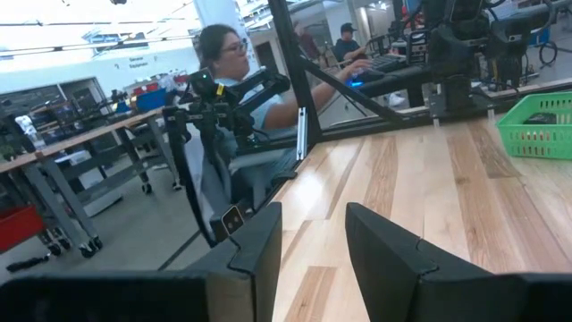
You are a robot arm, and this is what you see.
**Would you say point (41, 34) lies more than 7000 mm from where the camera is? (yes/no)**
No.

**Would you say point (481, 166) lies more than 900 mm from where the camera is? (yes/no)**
No.

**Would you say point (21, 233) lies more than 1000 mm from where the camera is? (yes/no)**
Yes.

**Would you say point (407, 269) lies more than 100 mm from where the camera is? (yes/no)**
No.

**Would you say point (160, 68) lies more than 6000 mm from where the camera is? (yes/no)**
No.

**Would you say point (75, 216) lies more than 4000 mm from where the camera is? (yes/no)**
No.

